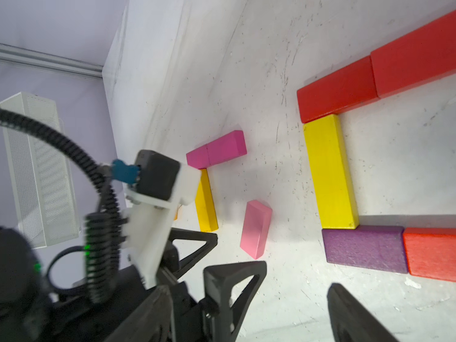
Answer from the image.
what length is the pink block near (257, 215)
(in inches) Just the number. 2.6
If you measured from the camera, would the yellow block near (322, 131) or the pink block near (257, 215) be closer? yellow block
